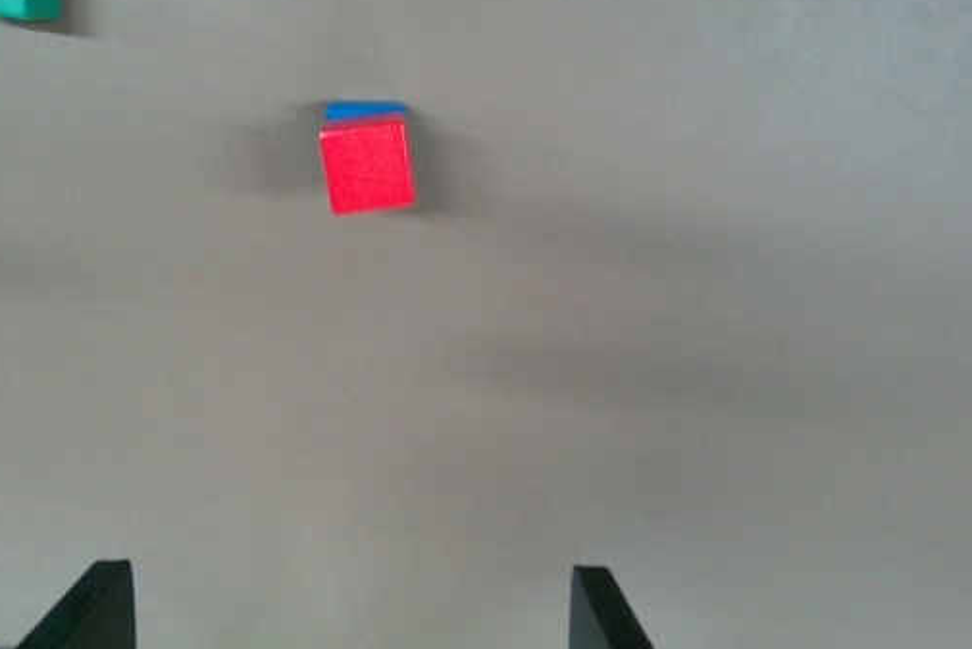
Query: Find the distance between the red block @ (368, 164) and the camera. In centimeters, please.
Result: 43.2 cm
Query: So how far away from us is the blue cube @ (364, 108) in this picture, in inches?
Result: 18.4 in
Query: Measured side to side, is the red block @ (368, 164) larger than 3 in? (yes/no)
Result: no
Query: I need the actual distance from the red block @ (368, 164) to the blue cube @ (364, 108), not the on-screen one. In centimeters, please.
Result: 5.6 cm
